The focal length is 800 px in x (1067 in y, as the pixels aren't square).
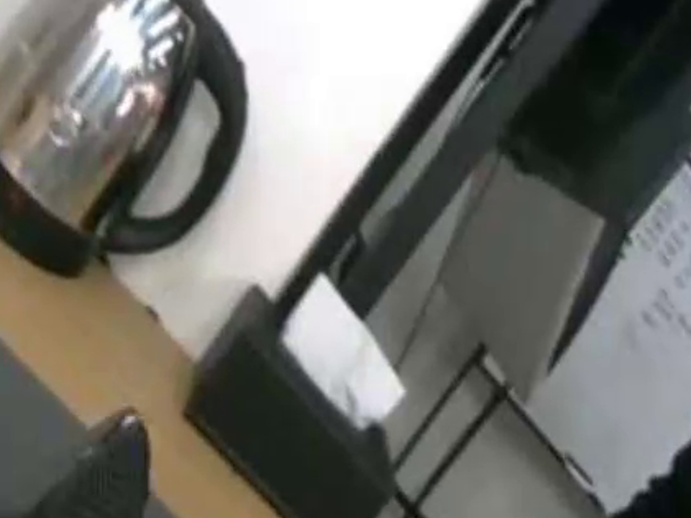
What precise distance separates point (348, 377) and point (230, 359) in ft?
0.41

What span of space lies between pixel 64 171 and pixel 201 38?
142 millimetres

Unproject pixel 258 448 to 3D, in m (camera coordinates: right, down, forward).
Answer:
(-0.079, 0.135, 0.748)

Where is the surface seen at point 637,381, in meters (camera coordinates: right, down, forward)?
(1.007, 0.318, 2.665)

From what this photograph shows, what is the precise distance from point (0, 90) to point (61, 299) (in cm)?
14.7

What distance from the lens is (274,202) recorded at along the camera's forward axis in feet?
2.71

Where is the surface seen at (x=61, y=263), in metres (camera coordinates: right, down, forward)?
(-0.251, 0.005, 0.736)

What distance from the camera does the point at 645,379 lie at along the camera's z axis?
8.755ft

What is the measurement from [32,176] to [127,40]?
116 millimetres

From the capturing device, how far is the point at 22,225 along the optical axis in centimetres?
69.2

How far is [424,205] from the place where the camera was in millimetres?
901

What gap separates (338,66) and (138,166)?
208 millimetres

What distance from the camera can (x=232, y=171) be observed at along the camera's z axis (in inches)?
30.45

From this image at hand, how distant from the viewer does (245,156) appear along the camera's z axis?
816mm

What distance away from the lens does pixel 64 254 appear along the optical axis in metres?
0.73

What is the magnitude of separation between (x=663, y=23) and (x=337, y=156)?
0.36 meters

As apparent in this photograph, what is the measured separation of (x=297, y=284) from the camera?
83.5 centimetres

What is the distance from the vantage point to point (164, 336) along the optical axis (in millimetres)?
844
